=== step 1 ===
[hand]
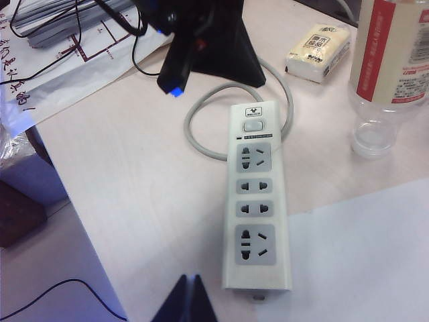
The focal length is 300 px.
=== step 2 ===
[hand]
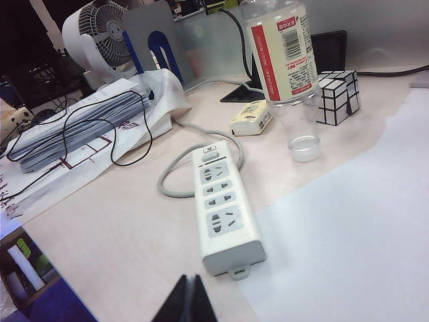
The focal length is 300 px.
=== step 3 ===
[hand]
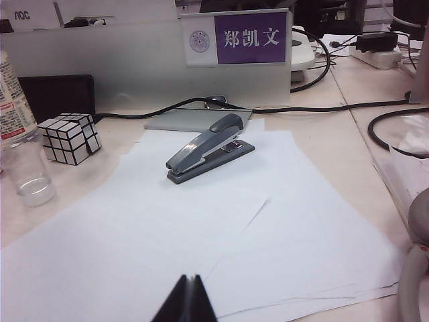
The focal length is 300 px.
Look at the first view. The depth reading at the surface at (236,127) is 33cm.
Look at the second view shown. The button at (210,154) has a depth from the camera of 40cm.
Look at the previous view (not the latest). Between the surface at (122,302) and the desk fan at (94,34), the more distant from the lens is the desk fan at (94,34).
